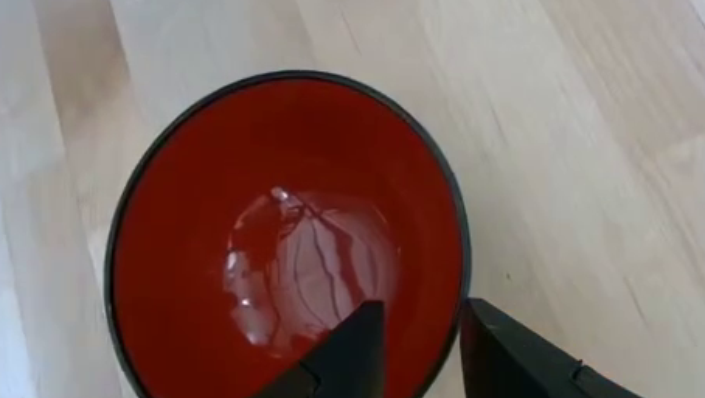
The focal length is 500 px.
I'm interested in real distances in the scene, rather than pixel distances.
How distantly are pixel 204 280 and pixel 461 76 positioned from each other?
125 mm

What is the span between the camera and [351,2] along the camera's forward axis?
224 mm

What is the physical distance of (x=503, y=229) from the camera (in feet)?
0.61

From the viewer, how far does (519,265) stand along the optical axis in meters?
0.18

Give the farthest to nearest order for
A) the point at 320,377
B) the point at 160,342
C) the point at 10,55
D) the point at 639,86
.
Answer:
the point at 10,55, the point at 639,86, the point at 160,342, the point at 320,377

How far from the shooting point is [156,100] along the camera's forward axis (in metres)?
0.25

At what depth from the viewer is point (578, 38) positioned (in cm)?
19.1

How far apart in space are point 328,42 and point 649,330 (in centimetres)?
17.0

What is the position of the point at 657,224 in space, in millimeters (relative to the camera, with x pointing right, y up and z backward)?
(107, -9, -169)

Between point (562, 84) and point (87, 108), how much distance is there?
0.727ft

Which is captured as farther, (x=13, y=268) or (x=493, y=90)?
(x=13, y=268)

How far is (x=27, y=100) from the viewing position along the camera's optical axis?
0.27 m

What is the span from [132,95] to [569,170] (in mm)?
202

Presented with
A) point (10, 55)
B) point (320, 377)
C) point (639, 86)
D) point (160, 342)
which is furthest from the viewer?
point (10, 55)

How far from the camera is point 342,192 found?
172 millimetres

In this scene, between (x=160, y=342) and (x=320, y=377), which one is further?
(x=160, y=342)

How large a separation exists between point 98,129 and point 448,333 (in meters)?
0.21

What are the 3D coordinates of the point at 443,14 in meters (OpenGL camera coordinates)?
(0.038, 0.075, -0.210)

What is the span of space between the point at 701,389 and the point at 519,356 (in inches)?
5.01

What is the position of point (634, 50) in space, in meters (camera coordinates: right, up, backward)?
(0.105, 0.055, -0.184)

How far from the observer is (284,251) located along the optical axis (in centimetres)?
17.7

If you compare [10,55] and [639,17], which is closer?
[639,17]

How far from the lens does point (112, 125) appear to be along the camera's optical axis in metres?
0.25
